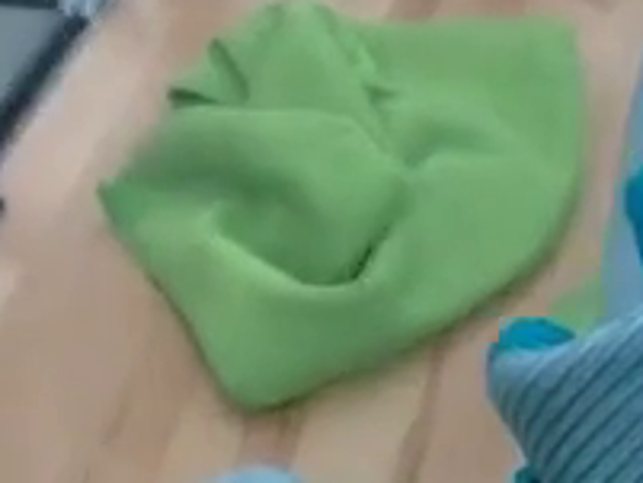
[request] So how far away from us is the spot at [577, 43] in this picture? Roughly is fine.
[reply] 52 cm
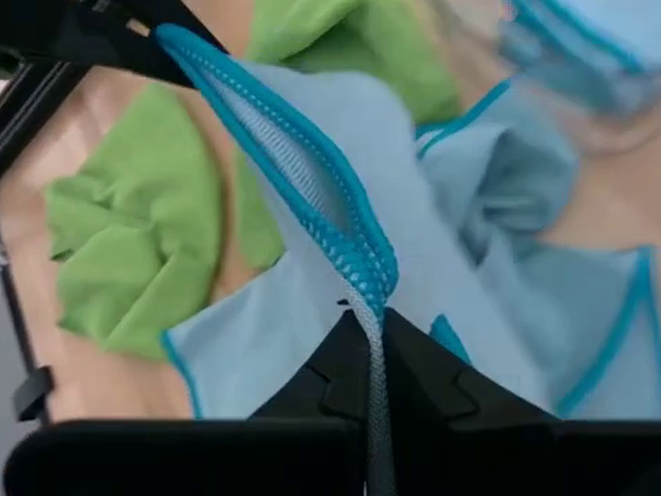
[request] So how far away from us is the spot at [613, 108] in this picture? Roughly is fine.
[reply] 25 cm
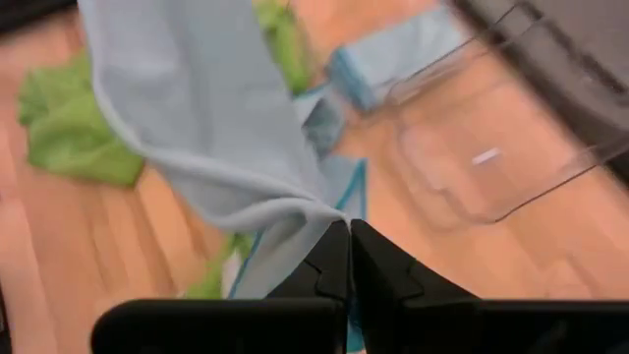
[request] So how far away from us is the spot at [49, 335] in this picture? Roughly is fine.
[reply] 35 cm
